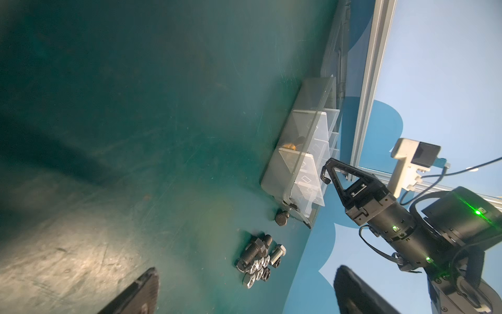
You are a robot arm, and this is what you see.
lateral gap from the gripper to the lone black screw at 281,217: 2.6 inches to the right
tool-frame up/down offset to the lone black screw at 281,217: 6.3 inches down
